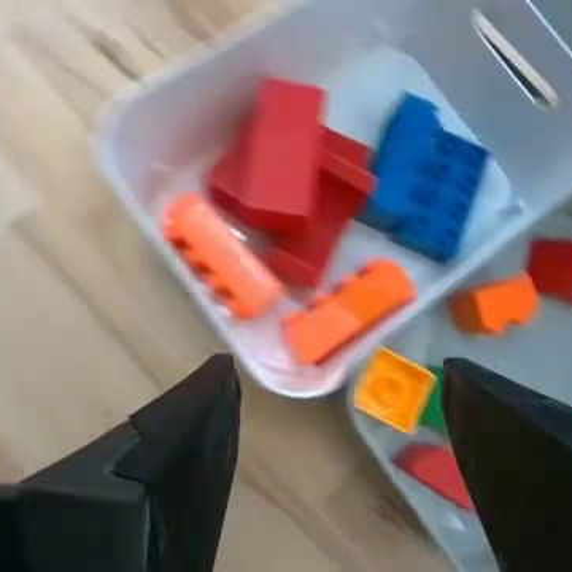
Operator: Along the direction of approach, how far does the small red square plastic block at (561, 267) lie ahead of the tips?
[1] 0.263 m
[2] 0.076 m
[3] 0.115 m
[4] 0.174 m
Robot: [4] 0.174 m
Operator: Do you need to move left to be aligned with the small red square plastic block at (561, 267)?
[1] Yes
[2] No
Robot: [2] No
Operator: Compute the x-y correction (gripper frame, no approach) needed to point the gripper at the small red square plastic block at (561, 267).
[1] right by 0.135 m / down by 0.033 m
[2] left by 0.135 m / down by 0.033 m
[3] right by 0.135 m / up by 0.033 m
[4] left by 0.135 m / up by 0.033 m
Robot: [1] right by 0.135 m / down by 0.033 m
